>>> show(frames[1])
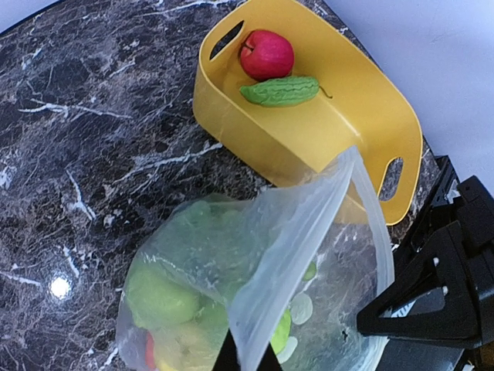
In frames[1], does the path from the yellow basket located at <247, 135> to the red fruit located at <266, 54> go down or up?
up
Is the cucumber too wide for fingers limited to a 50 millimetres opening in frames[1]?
no
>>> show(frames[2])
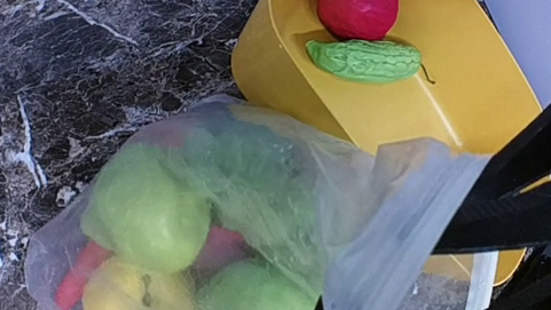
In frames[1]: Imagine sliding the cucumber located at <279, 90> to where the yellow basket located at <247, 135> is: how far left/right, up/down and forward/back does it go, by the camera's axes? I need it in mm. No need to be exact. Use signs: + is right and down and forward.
[-47, +80, -80]
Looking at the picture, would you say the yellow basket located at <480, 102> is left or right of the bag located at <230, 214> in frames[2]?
right
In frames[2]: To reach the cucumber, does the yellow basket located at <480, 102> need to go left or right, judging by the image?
left
